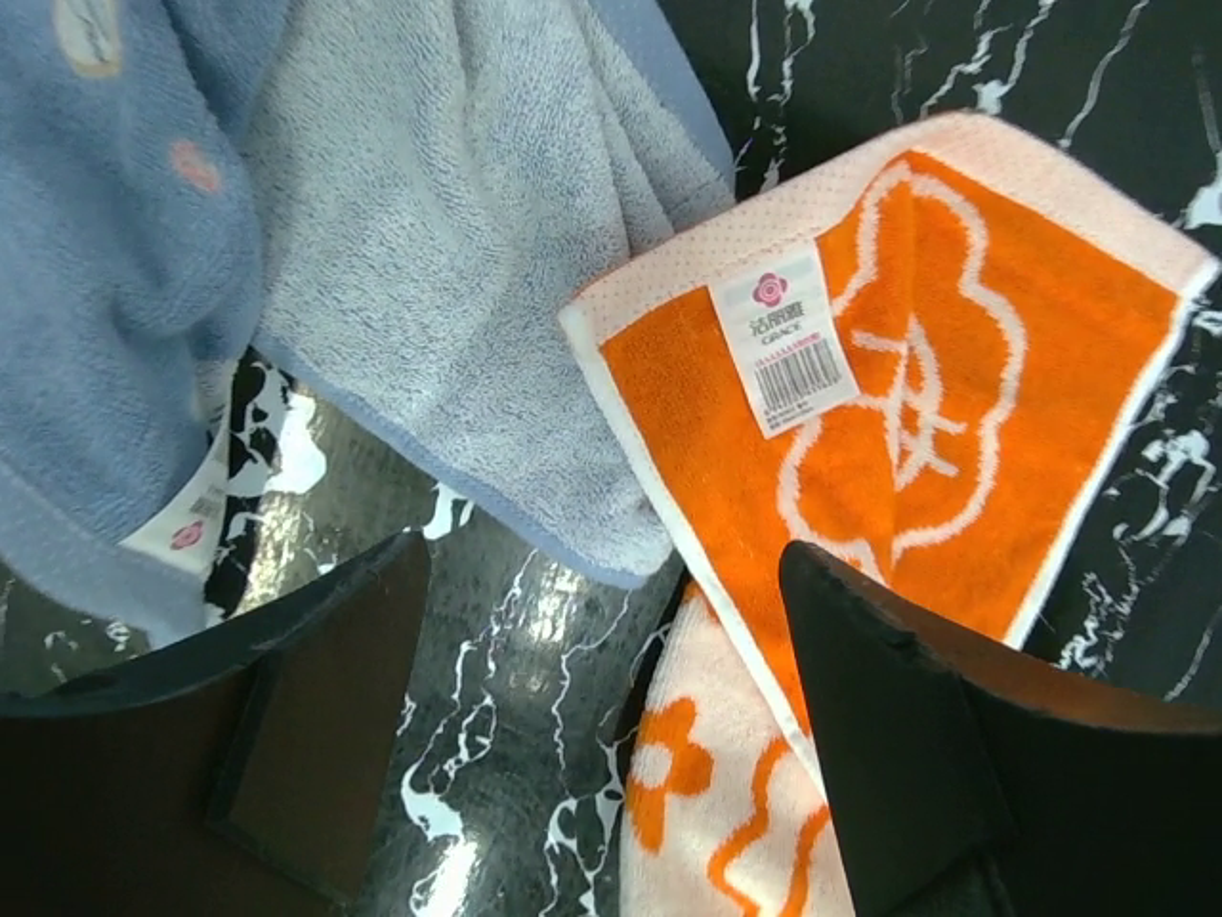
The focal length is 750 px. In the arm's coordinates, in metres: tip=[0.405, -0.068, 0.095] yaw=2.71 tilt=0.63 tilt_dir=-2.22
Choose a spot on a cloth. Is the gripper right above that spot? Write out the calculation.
Cloth: at (128, 234)
Where the gripper would land: (571, 478)
Gap right in the image ≈ -0.102 m
Gap up in the image ≈ 0.063 m
Image right, in the arm's axes = (cos(yaw), sin(yaw)) = (cos(2.71), sin(2.71)) = (-0.908, 0.418)
Image up, in the arm's axes = (-sin(yaw), cos(yaw)) = (-0.418, -0.908)
Move = gap right × image right + gap up × image up = -0.102 × (-0.908, 0.418) + 0.063 × (-0.418, -0.908) = (0.066, -0.100) m
New position = tip + move = (0.405, -0.068) + (0.066, -0.100) = (0.471, -0.168) m
Distance to move = √(0.066² + (-0.100)²) = 0.120 m
Lined up (within 0.02 m)? 0.120 ≥ 0.02, so no
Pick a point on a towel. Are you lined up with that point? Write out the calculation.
Towel: at (892, 363)
Where the gripper would land: (571, 478)
Gap right in the image ≈ 0.092 m
Gap up in the image ≈ 0.032 m
Image right, in the arm's axes = (cos(yaw), sin(yaw)) = (cos(2.71), sin(2.71)) = (-0.908, 0.418)
Image up, in the arm's axes = (-sin(yaw), cos(yaw)) = (-0.418, -0.908)
Move = gap right × image right + gap up × image up = 0.092 × (-0.908, 0.418) + 0.032 × (-0.418, -0.908) = (-0.097, 0.009) m
New position = tip + move = (0.405, -0.068) + (-0.097, 0.009) = (0.308, -0.059) m
Distance to move = √((-0.097)² + 0.009²) = 0.097 m
Lined up (within 0.02 m)? 0.097 ≥ 0.02, so no
